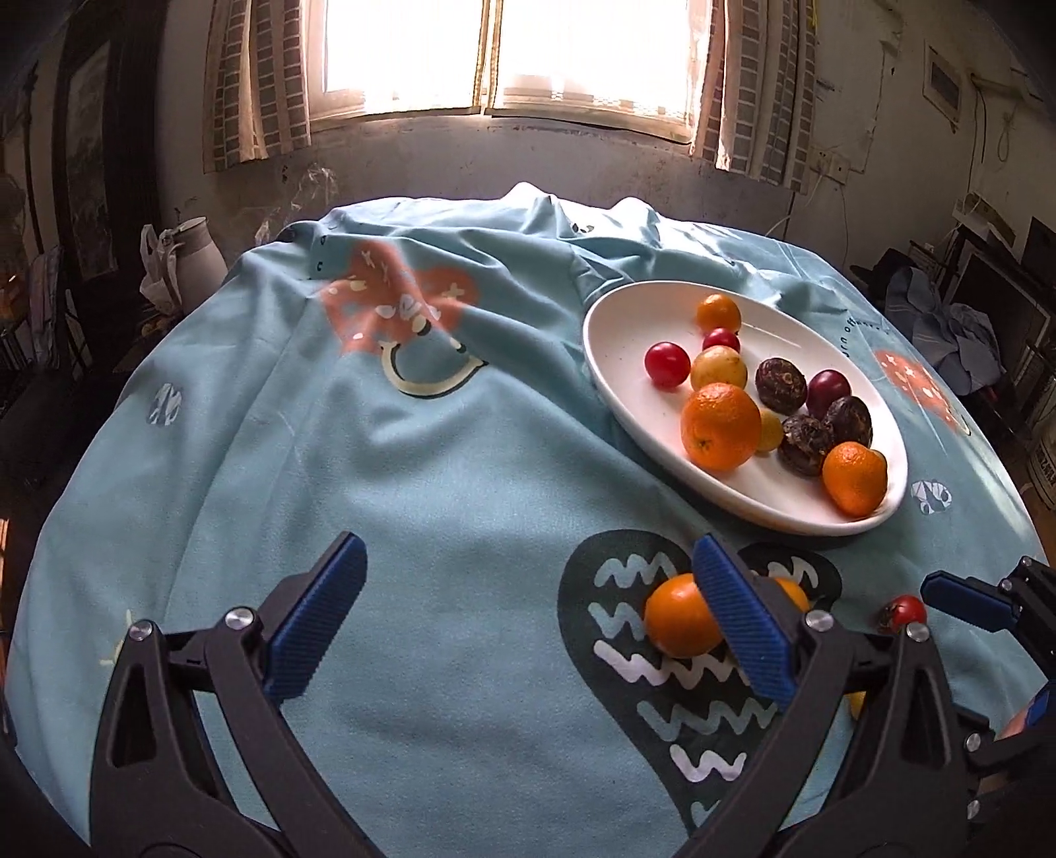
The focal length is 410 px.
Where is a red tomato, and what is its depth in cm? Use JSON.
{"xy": [668, 364], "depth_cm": 24.4}
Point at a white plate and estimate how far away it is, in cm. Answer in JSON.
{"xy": [632, 317], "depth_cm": 29.7}
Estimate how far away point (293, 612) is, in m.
0.07
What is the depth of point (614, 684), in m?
0.13
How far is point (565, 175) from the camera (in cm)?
91.4
